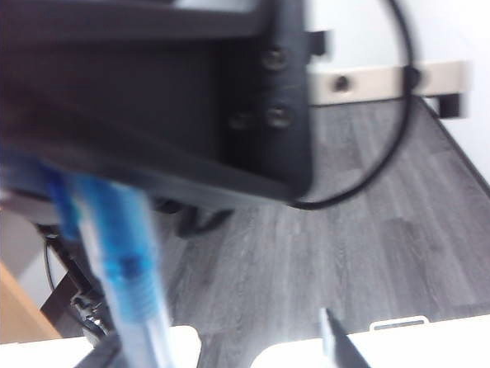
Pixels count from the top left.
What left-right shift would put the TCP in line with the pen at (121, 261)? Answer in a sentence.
The sideways correction needed to align the end effector with the pen at (121, 261) is 17 mm to the left.

